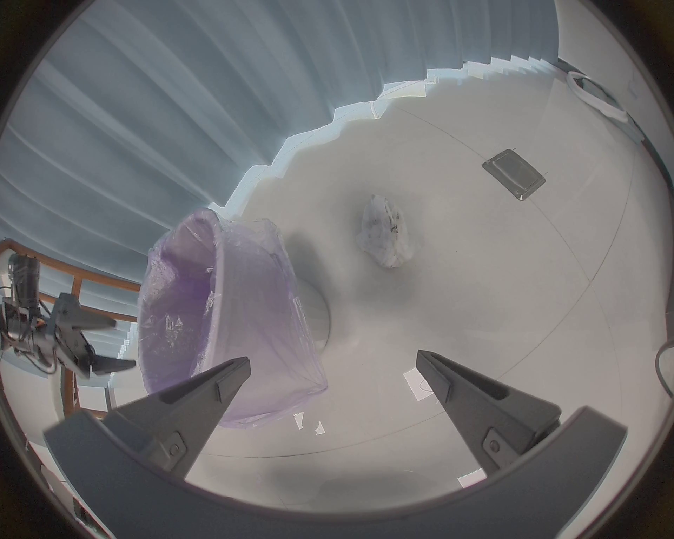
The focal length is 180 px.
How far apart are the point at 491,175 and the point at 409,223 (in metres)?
0.223

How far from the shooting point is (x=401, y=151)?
383 mm

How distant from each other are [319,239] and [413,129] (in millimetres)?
394

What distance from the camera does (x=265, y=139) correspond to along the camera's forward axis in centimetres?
46.2

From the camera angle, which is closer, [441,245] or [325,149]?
[441,245]

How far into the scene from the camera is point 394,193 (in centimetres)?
35.7

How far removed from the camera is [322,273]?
364 mm

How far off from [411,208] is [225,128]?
55.3 centimetres

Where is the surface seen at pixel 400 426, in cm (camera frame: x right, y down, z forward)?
(10.5, 25.5, 22.7)

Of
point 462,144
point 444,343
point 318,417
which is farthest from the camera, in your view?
point 462,144

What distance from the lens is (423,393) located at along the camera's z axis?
0.766ft

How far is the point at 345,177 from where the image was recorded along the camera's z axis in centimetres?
42.0

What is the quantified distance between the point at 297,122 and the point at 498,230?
0.622 metres

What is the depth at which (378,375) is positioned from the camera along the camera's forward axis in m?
0.269

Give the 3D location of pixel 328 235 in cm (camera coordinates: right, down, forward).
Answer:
(-1.5, -7.3, 38.6)

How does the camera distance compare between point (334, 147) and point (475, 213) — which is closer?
point (475, 213)

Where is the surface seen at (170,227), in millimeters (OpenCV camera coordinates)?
(-585, -148, 495)

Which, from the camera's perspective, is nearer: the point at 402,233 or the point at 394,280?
the point at 402,233

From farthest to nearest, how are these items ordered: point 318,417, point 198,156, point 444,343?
1. point 198,156
2. point 318,417
3. point 444,343

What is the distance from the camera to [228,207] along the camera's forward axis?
571mm

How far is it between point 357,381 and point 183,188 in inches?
30.72

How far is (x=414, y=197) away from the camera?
33.7 centimetres

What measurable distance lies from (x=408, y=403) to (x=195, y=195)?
0.851 m
